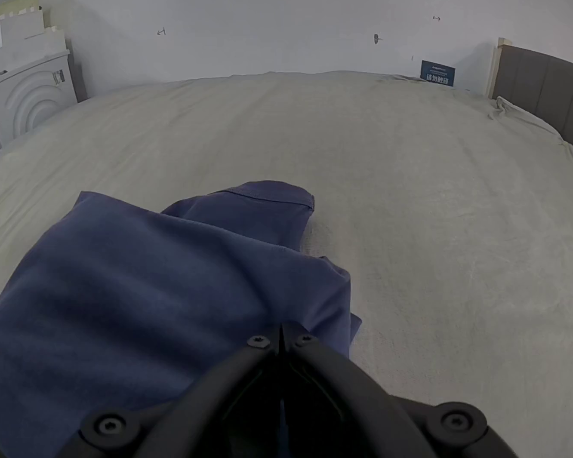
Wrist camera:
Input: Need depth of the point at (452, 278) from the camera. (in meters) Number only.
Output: 0.154
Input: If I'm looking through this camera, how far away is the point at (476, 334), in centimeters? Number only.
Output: 12.1
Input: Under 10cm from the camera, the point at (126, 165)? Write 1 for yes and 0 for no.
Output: 0
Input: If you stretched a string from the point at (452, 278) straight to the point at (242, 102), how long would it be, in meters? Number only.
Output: 0.476
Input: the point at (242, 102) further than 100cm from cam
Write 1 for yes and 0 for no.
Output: 0
